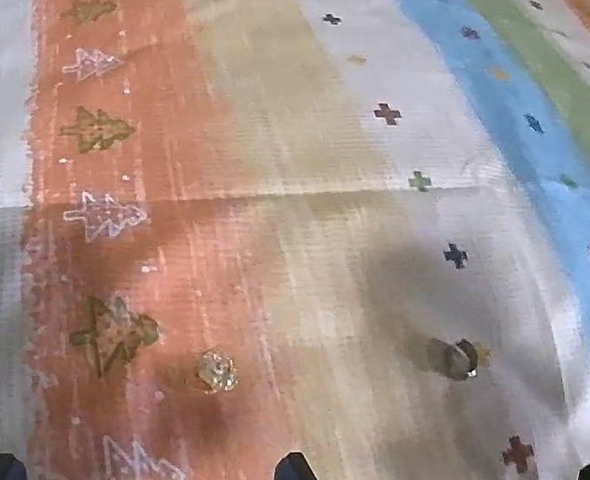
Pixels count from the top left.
Estimate how far the spot at pixel (372,195) lies from the spot at pixel (98,213) in the physical scene.
Answer: Best guess: 15.4 cm.
For the spot at pixel (372,195) and the spot at pixel (513,397), whose distance to the camera is larger?
Answer: The spot at pixel (372,195) is the farther one.
How far does the spot at pixel (89,24) lie from the point of view of this shot?
Answer: That's 34.8 cm.
depth from camera for the spot at pixel (312,102)
Answer: 34.3 cm, roughly.
The spot at pixel (36,295) — depth?
Answer: Depth: 22.2 cm.
Is the spot at pixel (98,213) more remote from the camera than the spot at pixel (540,166)? Write 1 for yes and 0 for no.
Answer: 0
